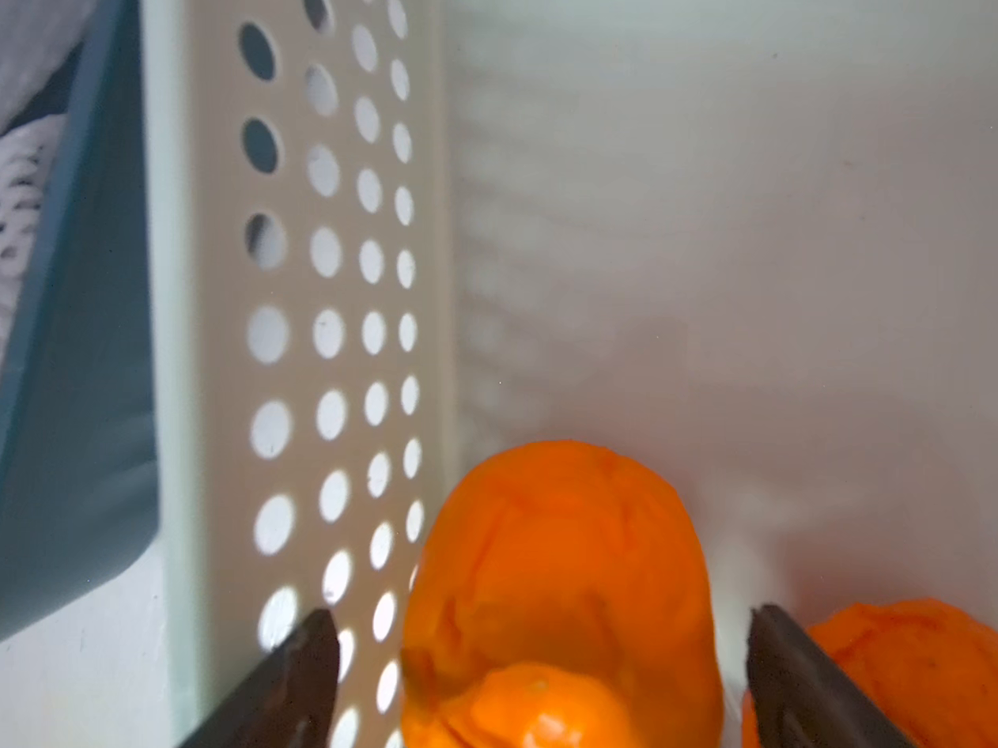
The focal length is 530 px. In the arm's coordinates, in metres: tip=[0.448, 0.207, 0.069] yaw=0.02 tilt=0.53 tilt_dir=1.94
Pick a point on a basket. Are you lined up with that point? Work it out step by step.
Basket: at (308, 190)
Spot straight below the gripper: (550, 637)
Error right in the image ≈ -0.048 m
Error up in the image ≈ 0.077 m
Image right, in the arm's axes = (cos(yaw), sin(yaw)) = (cos(0.02), sin(0.02)) = (1.000, 0.020)
Image up, in the arm's axes = (-sin(yaw), cos(yaw)) = (-0.020, 1.000)
Move = error right × image right + error up × image up = -0.048 × (1.000, 0.020) + 0.077 × (-0.020, 1.000) = (-0.050, 0.076) m
New position = tip + move = (0.448, 0.207) + (-0.050, 0.076) = (0.398, 0.283) m
Length of the move = √((-0.050)² + 0.076²) = 0.091 m
Lined up (within 0.02 m)? 0.091 ≥ 0.02, so no
